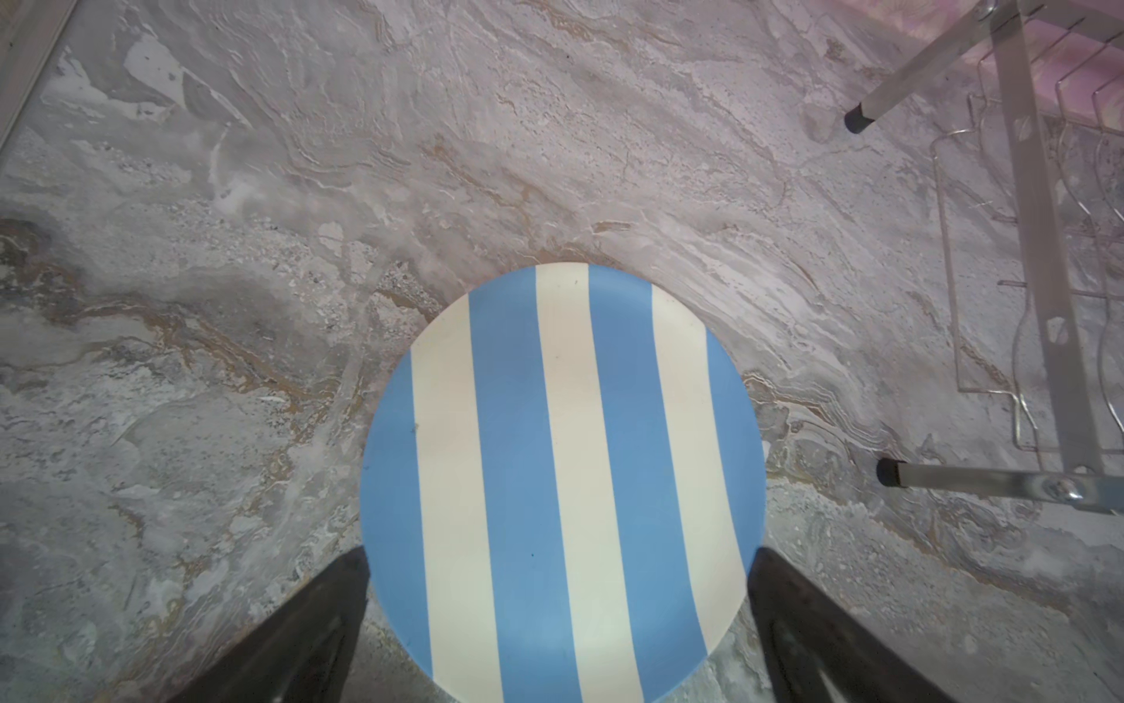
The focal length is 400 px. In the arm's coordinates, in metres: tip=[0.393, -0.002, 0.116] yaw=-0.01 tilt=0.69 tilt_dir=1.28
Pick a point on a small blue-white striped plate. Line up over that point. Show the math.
Small blue-white striped plate: pixel (564, 489)
Where the gripper would land: (507, 498)
Offset right in the picture ≈ 0.028 m
Offset up in the picture ≈ 0.003 m
Picture right, in the arm's axes = (cos(yaw), sin(yaw)) = (cos(-0.01), sin(-0.01)) = (1.000, -0.010)
Picture up, in the arm's axes = (-sin(yaw), cos(yaw)) = (0.010, 1.000)
Move = offset right · picture right + offset up · picture up = 0.028 · (1.000, -0.010) + 0.003 · (0.010, 1.000) = (0.028, 0.003) m
New position = tip + move = (0.393, -0.002) + (0.028, 0.003) = (0.421, 0.001) m
Length of the move = √(0.028² + 0.003²) = 0.028 m
Lined up before the move (within 0.02 m)? 0.028 ≥ 0.02, so no
